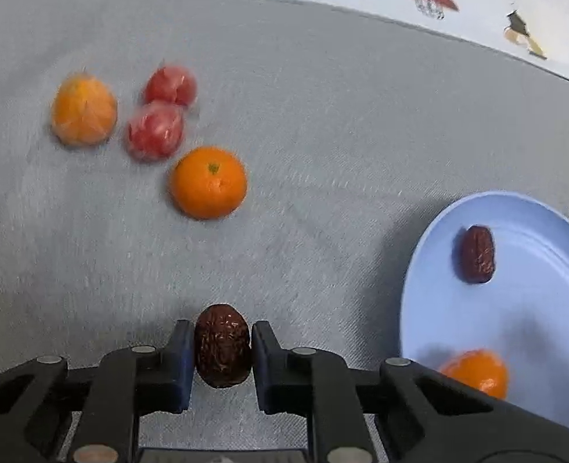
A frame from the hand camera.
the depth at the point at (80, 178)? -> Somewhere near 22.0cm.
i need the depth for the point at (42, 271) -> It's about 18.8cm away.
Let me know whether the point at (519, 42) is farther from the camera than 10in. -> Yes
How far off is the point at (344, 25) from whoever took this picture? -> Around 35.6cm.
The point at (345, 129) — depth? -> Depth: 28.6cm.
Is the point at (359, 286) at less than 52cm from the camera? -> Yes
